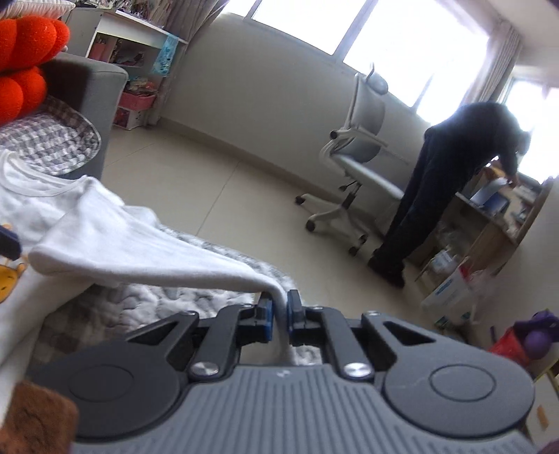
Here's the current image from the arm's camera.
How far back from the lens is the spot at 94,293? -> Approx. 0.166 m.
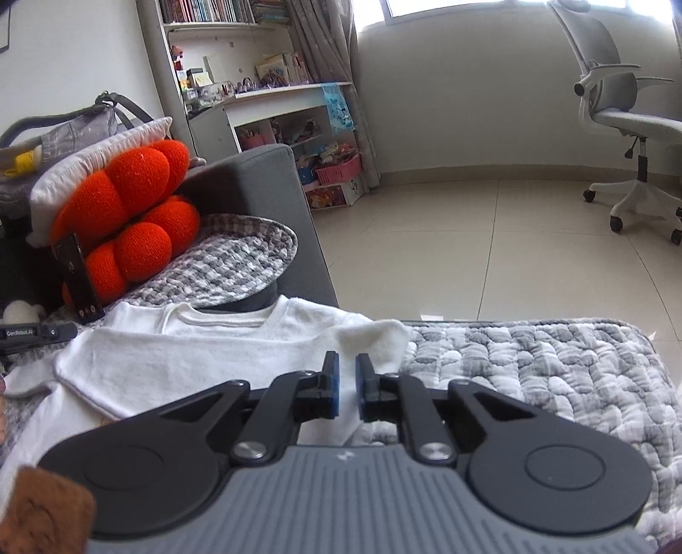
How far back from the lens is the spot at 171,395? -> Approx. 0.198 m.
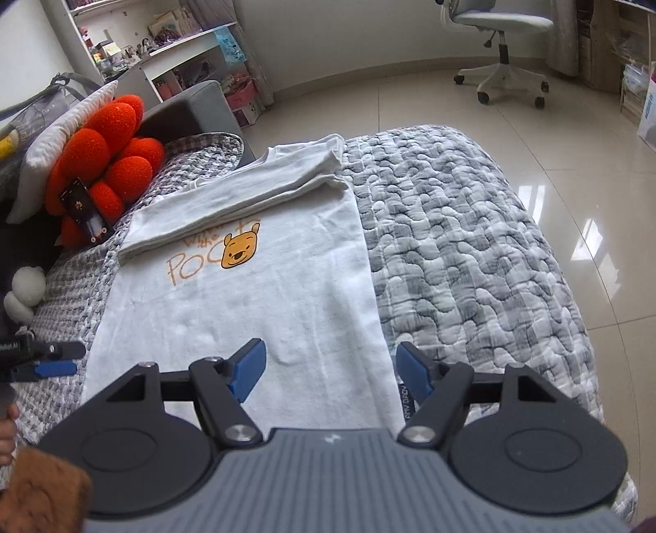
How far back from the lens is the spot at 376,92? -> Approx. 1.593 m.
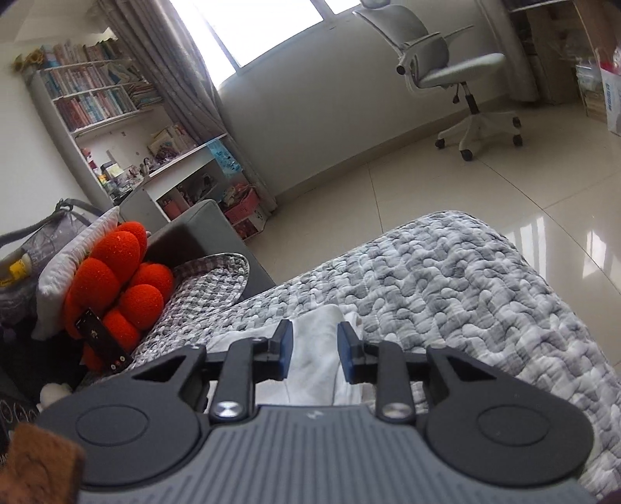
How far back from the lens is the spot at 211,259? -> Approx. 0.741 m.
